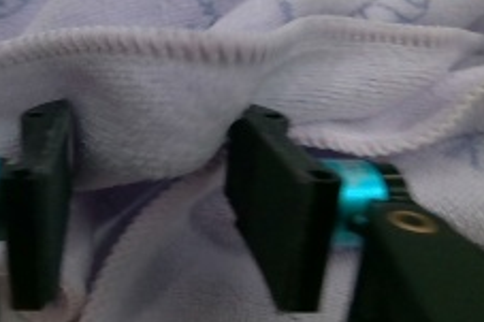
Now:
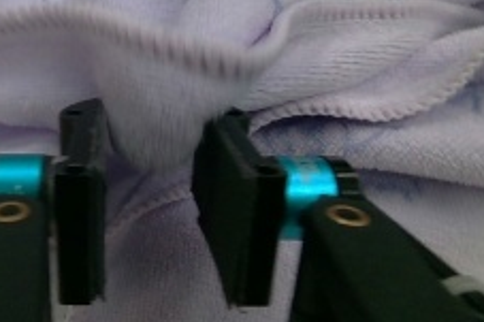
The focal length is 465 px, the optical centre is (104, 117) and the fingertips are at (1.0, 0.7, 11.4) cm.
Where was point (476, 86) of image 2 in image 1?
[471, 137]
